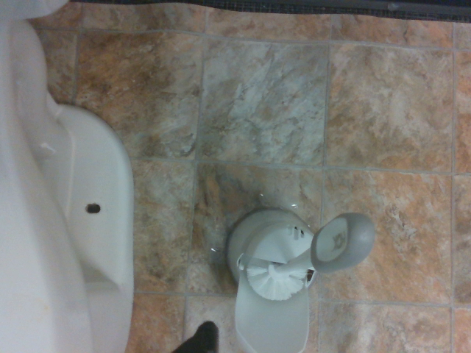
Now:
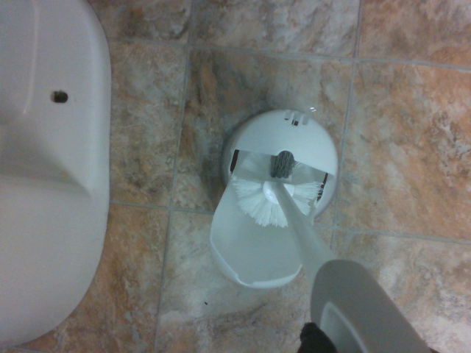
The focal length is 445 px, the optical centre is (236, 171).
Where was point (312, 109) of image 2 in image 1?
[295, 205]
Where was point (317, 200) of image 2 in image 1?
[307, 281]
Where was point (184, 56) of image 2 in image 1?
[192, 169]
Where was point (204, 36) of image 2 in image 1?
[208, 153]
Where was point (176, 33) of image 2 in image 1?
[185, 152]
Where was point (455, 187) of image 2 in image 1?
[407, 261]
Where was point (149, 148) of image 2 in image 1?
[166, 244]
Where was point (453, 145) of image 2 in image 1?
[403, 229]
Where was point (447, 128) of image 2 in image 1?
[396, 216]
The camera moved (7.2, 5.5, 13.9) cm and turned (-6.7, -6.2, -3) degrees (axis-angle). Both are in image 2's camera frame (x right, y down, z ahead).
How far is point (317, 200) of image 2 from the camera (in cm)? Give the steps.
Same point in image 1: (307, 281)
Lens distortion: small
With the camera's turn undone = (307, 281) rotated by (6.7, 6.2, 3) degrees = (351, 234)
Disparity in x = 351 − 317 = 34 px
Pixels from centre = 351 − 236 = 115 px
Depth = (focal length × move right − pixels from centre × move ahead) ÷ disparity = (445 × 7.2 − 115 × 13.9) ÷ 34 = (3204 − 1598.5) ÷ 34 = 1605.5 ÷ 34 = 47.2 cm
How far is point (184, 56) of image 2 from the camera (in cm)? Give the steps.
Same point in image 1: (192, 169)
Lens distortion: small
With the camera's turn undone = (192, 169) rotated by (6.7, 6.2, 3) degrees = (242, 116)
Disparity in y = 116 − 56 = 60 px
Pixels from centre = 116 − 171 = -55 px
Depth = (focal length × move down − pixels from centre × move ahead) ÷ disparity = (445 × 5.5 − (-55) × 13.9) ÷ 60 = (2447.5 − (-764.5)) ÷ 60 = 3212 ÷ 60 = 53.5 cm
